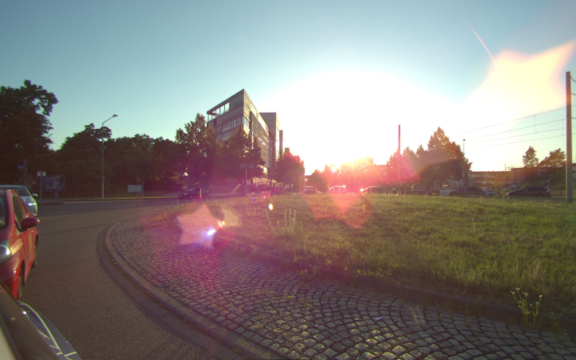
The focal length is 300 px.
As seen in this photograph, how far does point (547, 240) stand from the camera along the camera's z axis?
585cm

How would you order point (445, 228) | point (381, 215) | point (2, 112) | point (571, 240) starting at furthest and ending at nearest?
point (2, 112), point (381, 215), point (445, 228), point (571, 240)

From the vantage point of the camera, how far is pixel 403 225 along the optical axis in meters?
8.28

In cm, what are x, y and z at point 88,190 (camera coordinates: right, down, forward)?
(-3193, 176, 4901)

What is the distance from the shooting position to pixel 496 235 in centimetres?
656

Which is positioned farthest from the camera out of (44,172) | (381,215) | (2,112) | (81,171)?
(81,171)

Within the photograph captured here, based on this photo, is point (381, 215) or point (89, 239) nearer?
point (89, 239)

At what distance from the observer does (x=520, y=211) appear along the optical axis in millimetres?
11103

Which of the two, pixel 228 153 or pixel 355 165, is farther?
pixel 355 165

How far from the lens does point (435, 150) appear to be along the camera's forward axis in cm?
6970

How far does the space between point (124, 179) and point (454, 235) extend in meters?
84.4

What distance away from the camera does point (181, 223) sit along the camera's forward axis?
32.1 ft

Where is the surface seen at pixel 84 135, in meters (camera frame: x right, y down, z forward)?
(-45.50, -9.71, 68.39)

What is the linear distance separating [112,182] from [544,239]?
69871 millimetres

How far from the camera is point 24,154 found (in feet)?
125

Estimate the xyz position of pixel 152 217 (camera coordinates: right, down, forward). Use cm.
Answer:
(-590, 167, 1349)

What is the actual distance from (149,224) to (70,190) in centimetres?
4899

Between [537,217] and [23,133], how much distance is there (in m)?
50.4

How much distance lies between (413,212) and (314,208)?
4.19m

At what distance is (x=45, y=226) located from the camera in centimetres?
1134

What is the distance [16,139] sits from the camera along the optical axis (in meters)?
39.3

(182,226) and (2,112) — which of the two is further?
(2,112)

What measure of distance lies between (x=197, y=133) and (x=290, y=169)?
3407 centimetres
